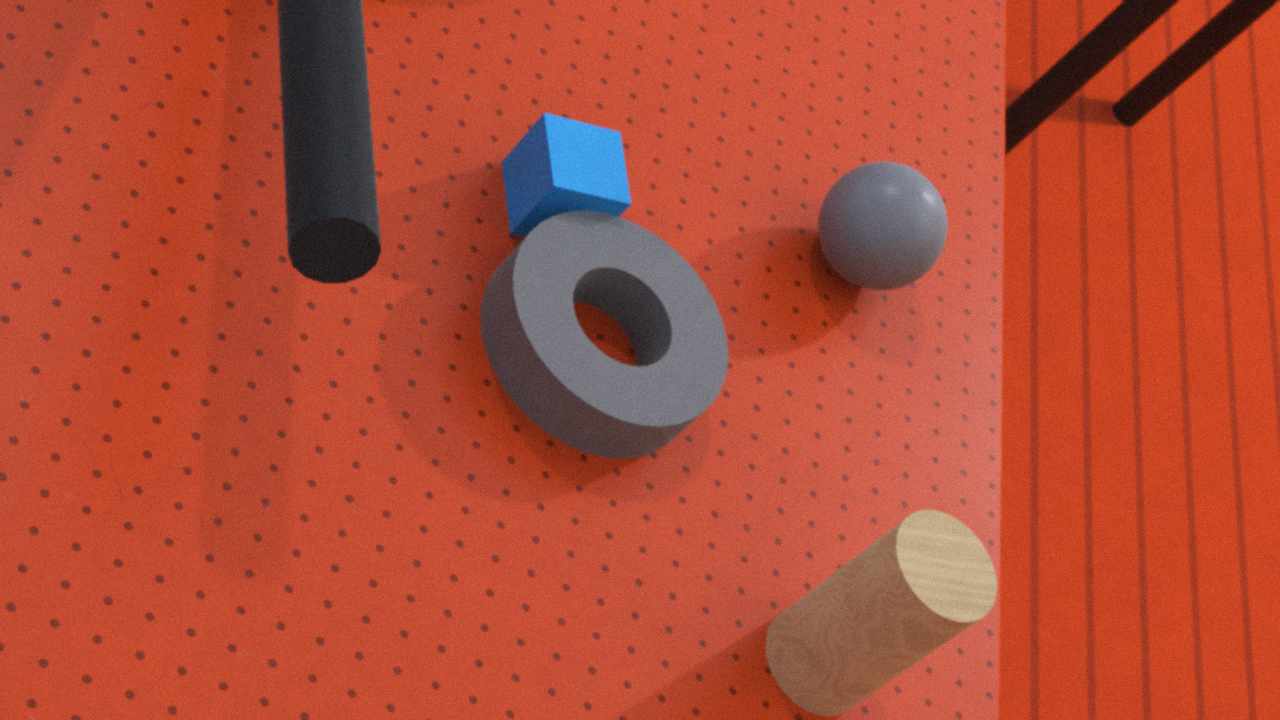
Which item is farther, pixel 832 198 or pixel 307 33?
pixel 832 198

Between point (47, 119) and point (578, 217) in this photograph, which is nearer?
point (47, 119)

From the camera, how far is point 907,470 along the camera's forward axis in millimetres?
759

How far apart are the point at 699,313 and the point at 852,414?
0.226 feet

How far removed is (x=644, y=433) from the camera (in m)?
0.690

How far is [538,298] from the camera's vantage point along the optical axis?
68.8 cm

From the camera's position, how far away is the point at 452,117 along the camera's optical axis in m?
0.733

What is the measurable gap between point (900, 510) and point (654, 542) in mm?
93

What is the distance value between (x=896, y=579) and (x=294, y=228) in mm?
180

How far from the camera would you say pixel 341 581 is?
2.068 feet

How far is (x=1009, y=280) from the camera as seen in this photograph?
2.150m

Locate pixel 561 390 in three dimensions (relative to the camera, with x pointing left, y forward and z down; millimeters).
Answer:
(21, 679, 8)

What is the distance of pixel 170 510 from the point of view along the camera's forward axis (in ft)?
2.016

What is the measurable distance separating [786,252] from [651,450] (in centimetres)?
10.5

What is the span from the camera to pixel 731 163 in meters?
0.788

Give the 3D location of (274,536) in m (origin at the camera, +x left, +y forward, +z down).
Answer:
(0.091, 0.627, 0.044)

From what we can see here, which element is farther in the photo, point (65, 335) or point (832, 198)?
point (832, 198)

